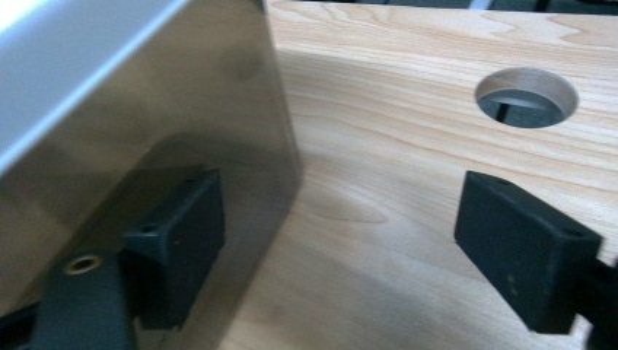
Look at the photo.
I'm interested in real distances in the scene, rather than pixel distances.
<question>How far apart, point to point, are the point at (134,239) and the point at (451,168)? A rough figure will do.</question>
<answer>0.15 metres.</answer>
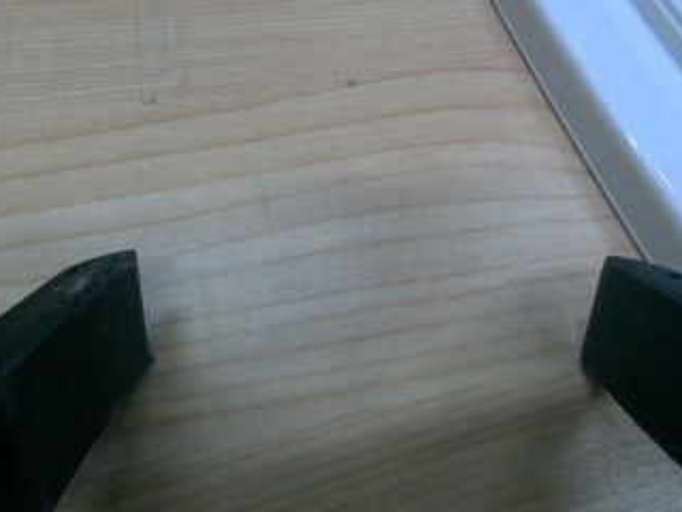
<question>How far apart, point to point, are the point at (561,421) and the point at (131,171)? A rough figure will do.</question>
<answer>0.11 metres.</answer>
